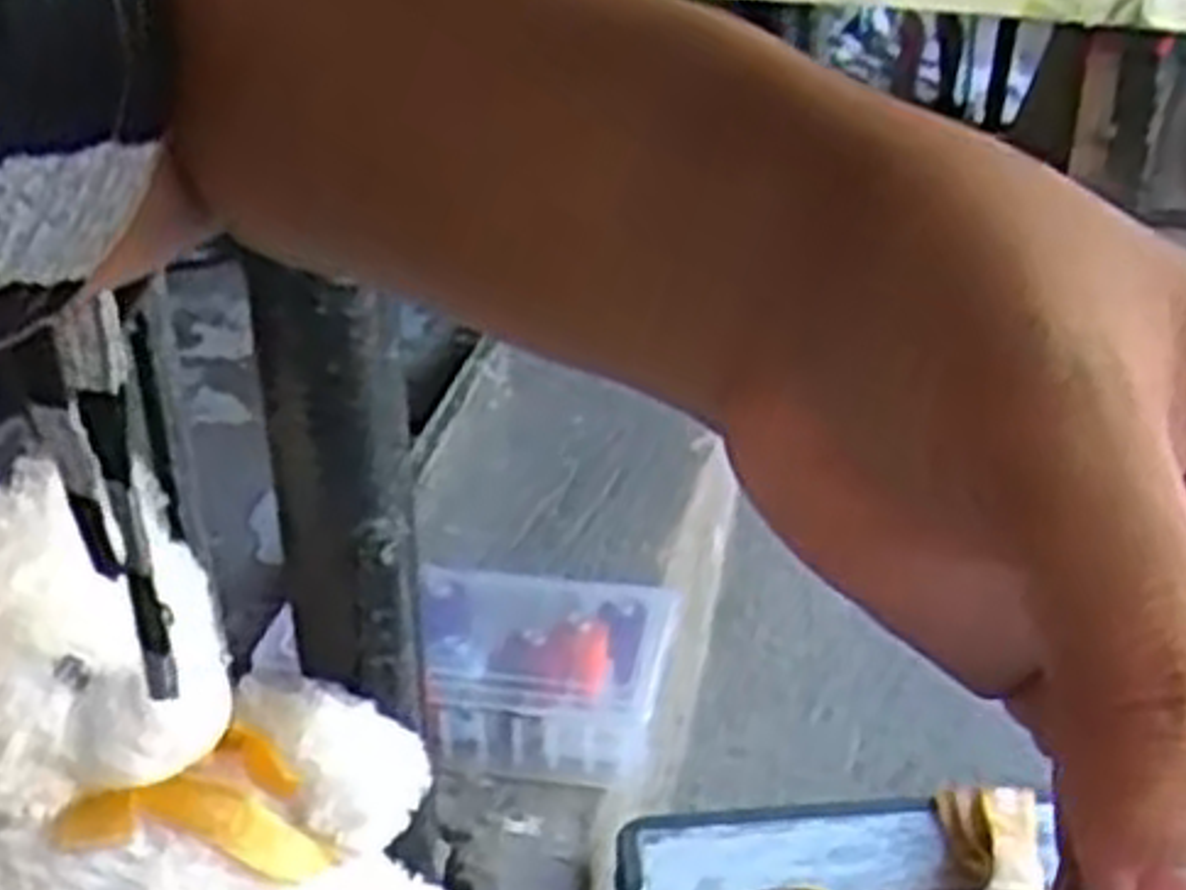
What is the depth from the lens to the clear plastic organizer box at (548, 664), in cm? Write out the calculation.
Edges: (422, 650), (670, 650)
True span across the line of sight ≈ 15.3 cm
Span in the image = 670 - 422 = 248 px
Focal length ≈ 1550 px
Depth = focal length * true span / span in the image = 1550 * 15.3 / 248 = 95.6 cm
